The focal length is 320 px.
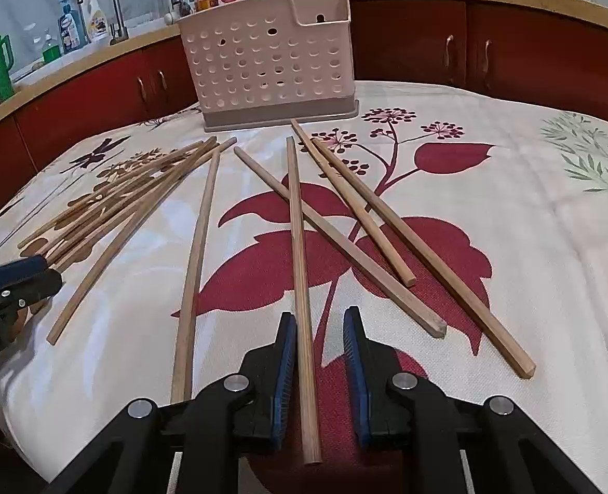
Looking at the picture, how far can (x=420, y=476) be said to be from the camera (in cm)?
4.6

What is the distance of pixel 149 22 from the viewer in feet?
3.434

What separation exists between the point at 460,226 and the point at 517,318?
6.7 cm

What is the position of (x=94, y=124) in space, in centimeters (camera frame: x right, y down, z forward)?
(-57.0, -32.5, 67.7)

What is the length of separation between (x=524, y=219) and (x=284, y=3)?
0.905ft

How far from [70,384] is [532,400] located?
208 millimetres

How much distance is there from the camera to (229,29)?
263 millimetres

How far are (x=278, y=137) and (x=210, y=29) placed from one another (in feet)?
0.475

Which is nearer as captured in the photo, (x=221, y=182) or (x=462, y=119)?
(x=221, y=182)

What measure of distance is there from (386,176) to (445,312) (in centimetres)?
12.0

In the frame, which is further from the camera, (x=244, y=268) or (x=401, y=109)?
(x=401, y=109)

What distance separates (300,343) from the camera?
0.408 feet

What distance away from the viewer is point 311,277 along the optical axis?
0.511ft

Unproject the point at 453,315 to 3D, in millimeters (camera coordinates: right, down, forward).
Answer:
(64, 30, 124)

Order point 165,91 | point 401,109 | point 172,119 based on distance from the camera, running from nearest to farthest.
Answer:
point 401,109
point 172,119
point 165,91

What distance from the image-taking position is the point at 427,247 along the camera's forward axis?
0.496ft

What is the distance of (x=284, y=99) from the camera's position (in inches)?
12.24

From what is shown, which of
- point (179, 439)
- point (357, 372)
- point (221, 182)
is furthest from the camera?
point (221, 182)

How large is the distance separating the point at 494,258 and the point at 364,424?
12.0 centimetres

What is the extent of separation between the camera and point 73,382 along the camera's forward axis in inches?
4.75

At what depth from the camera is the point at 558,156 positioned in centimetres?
21.1

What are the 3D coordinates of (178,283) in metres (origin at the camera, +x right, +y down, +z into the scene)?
(-0.069, 0.020, 0.166)

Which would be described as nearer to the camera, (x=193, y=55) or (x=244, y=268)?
(x=244, y=268)
